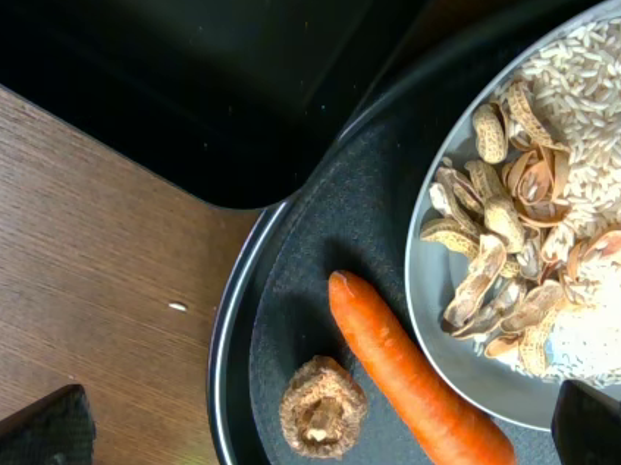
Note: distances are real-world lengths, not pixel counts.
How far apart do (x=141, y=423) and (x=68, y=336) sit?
2.28 inches

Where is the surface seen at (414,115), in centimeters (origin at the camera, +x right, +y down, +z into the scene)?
(3.8, -4.3, 17.4)

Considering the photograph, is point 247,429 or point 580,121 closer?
point 580,121

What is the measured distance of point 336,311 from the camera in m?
0.188

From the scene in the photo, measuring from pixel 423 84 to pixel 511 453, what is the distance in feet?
0.559

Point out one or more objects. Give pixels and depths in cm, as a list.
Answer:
- carrot (422, 389): 19.2 cm

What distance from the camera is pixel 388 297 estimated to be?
20.3 centimetres

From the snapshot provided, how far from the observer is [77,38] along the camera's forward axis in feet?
0.545

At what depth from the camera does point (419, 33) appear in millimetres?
164

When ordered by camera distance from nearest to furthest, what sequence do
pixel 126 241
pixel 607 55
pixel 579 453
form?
pixel 579 453 < pixel 607 55 < pixel 126 241

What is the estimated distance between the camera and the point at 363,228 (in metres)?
0.192

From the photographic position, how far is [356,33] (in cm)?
16.4

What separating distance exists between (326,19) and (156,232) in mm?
105

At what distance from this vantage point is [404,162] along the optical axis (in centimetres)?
18.2

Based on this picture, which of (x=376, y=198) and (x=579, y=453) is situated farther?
(x=376, y=198)

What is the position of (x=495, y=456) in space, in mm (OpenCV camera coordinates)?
(83, 100, 207)

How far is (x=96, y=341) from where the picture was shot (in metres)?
0.218

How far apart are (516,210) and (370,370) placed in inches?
3.34
